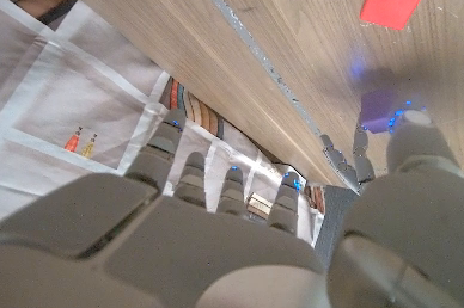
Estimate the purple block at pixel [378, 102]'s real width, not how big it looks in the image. 3.8 centimeters
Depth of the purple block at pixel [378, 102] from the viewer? 35.1 centimeters
